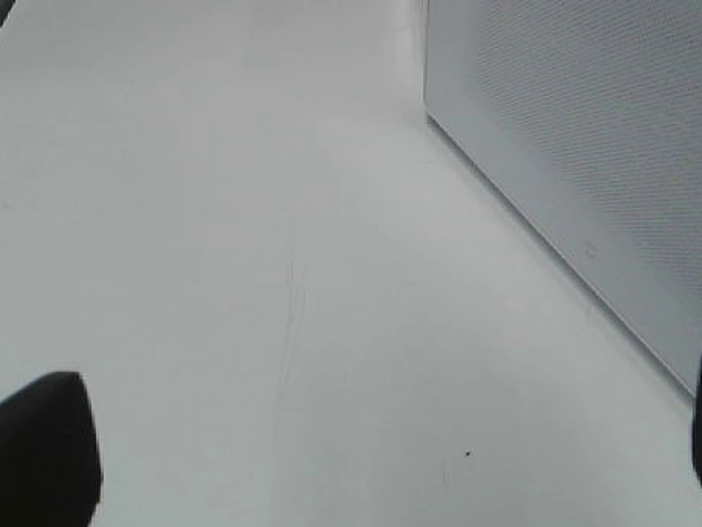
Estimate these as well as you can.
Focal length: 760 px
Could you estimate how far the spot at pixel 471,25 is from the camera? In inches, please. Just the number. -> 17.2
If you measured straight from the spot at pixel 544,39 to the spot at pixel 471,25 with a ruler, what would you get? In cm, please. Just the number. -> 6.8
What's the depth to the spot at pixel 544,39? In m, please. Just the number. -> 0.381
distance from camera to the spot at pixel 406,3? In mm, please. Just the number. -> 634
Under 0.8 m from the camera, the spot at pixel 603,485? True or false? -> true
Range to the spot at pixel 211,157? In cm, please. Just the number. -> 52.9
